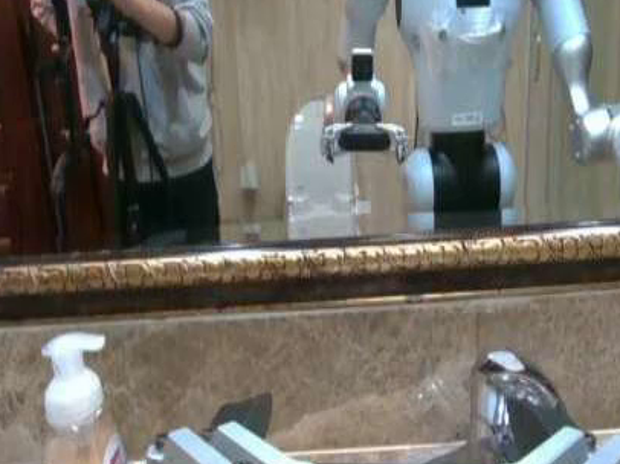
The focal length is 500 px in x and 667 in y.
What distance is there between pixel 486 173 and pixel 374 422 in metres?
0.61

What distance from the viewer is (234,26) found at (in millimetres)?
2523

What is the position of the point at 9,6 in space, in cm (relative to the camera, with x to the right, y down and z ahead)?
(-89.2, -50.6, 159.7)

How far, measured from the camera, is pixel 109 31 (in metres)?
1.33

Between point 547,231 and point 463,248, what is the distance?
3.01 inches

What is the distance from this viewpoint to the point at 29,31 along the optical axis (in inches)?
63.03

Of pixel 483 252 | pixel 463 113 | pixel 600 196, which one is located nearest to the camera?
pixel 483 252

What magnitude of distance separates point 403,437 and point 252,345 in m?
0.16

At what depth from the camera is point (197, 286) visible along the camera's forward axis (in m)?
0.46

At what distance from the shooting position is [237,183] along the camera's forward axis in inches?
103.29

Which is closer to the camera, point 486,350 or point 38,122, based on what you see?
point 486,350

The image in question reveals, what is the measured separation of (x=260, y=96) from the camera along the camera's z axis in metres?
2.56

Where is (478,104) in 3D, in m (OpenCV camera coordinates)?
(0.328, -0.186, 0.928)

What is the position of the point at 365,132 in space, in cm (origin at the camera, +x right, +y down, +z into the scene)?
(8.4, -11.1, 72.3)

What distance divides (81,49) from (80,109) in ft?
0.38

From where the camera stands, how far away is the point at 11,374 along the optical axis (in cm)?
49.7

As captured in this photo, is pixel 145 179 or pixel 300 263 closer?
pixel 300 263

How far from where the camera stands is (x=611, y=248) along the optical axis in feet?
1.33

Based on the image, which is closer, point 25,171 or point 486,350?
point 486,350

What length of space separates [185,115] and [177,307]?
1.00 m

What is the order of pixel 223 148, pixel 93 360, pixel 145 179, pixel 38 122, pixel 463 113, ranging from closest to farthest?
1. pixel 93 360
2. pixel 463 113
3. pixel 145 179
4. pixel 38 122
5. pixel 223 148

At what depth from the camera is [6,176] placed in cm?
167.7

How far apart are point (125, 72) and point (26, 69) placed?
47.5cm
